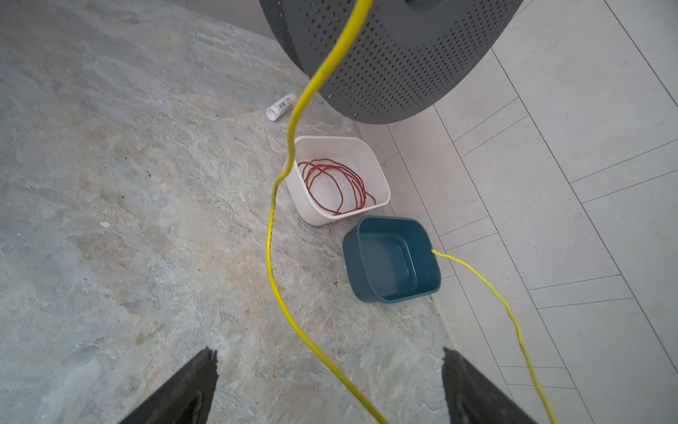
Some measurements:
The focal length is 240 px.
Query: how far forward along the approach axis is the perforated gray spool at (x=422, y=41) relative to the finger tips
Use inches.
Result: 5.7 inches
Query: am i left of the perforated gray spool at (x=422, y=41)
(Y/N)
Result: Y
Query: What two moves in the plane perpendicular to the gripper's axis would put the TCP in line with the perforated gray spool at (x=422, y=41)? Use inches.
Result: right: 2.8 inches; up: 4.8 inches
